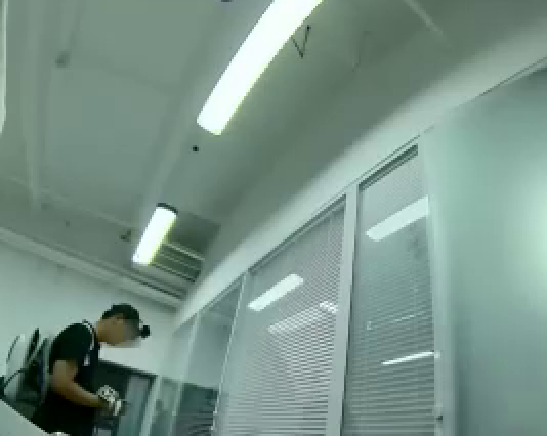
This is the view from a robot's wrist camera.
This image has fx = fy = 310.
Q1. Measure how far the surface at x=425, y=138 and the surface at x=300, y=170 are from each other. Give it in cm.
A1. 123.9 cm.

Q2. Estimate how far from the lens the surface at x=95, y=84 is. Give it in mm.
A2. 2873 mm.

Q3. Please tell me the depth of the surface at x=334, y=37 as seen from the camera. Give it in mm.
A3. 2289 mm.

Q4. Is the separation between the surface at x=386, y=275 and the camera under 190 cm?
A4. Yes.

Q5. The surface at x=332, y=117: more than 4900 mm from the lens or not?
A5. No.

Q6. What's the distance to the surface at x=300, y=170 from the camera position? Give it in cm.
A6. 246.8 cm.

